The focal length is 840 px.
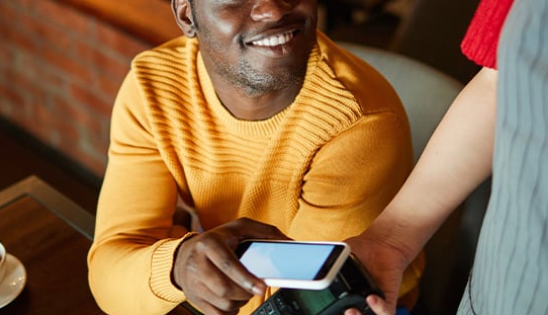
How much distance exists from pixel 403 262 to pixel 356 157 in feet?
0.89

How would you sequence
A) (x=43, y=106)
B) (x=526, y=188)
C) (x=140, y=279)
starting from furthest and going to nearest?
1. (x=43, y=106)
2. (x=140, y=279)
3. (x=526, y=188)

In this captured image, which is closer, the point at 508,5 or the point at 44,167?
the point at 508,5

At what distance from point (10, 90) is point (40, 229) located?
172 centimetres

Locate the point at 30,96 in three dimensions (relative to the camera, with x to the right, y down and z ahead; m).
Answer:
(-0.83, -0.21, 2.87)

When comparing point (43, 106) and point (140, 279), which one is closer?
point (140, 279)

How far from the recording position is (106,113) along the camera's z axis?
2534 mm

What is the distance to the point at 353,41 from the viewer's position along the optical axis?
2.78m

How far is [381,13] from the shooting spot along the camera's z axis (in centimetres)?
297

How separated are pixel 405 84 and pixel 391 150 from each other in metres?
0.33

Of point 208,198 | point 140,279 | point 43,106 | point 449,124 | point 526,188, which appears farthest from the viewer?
point 43,106

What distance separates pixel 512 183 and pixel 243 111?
1.90 feet

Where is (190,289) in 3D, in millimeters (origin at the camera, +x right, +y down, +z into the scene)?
(-106, 166, 1068)

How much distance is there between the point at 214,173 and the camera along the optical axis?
4.33 ft

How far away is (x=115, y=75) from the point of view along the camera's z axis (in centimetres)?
239

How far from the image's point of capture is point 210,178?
1.33 meters

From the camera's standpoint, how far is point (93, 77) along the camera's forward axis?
8.17 feet

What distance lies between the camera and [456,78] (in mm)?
2046

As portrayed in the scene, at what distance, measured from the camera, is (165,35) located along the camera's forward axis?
2103 millimetres

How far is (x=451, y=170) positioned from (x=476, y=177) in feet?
0.10

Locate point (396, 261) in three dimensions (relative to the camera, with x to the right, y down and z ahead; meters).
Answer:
(0.15, 0.12, 1.01)

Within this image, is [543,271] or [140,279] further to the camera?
[140,279]

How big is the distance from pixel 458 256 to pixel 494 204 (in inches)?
29.5
